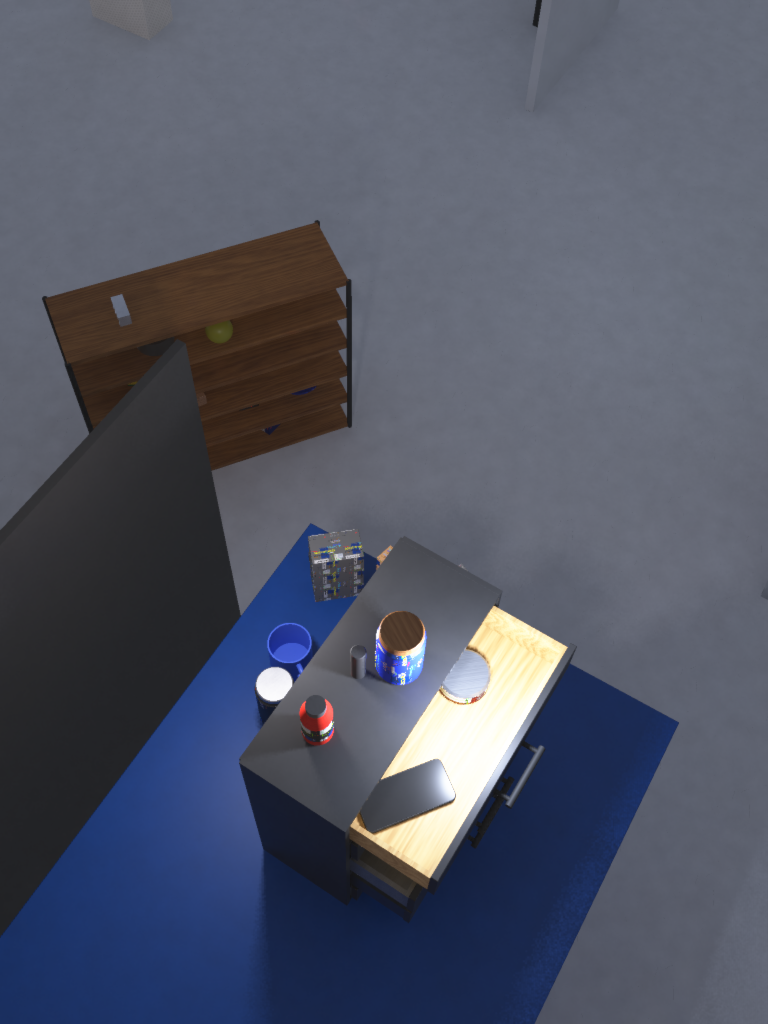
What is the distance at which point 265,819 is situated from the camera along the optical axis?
1.77 m

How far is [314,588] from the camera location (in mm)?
2207

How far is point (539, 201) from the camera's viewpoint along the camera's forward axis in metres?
4.09

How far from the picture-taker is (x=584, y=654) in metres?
3.12

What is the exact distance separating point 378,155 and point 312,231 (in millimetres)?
1315

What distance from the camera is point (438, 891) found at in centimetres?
196.2

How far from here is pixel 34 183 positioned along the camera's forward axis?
4.07 metres

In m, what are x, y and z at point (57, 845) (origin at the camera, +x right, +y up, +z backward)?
(-0.815, -0.832, -2.692)

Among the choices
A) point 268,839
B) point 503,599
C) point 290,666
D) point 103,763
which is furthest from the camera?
point 503,599

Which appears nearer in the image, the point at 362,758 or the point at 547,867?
the point at 362,758

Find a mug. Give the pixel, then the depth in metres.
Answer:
(290,648), 2.200 metres

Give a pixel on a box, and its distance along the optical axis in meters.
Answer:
(336,565), 2.140 meters

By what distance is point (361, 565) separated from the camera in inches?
85.02

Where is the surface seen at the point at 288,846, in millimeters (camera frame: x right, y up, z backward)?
(-163, -569, -1836)

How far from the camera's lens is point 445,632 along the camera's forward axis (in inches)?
66.35

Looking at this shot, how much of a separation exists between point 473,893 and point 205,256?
1.85m

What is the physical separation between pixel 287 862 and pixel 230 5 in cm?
395.3

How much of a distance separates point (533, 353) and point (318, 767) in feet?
7.87

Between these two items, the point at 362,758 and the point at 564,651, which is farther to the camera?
the point at 564,651
